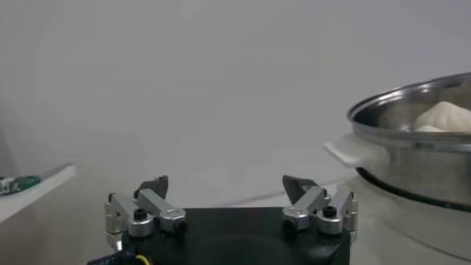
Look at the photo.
Need the handle's length. I need it in m. A rough figure will do. Format: JSON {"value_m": 0.07}
Estimate depth: the handle. I need it in m. A rough figure will do. Format: JSON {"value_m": 0.32}
